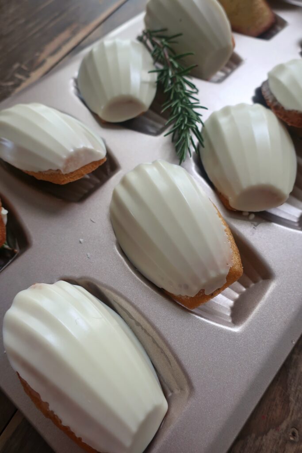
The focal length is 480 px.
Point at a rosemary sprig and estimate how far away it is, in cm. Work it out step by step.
Location: (175, 92)
Endpoints: (158, 30), (198, 154)
Apparent span = √((198 − 158)² + (154 − 30)²) = 130 px
Physical span ≈ 7.0 cm
Distance from the camera = focal length × physical span / apparent span = 480 × 7.0 / 130 = 25.8 cm
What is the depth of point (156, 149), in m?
0.25
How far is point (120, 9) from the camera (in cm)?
31.6
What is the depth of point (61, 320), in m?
0.18
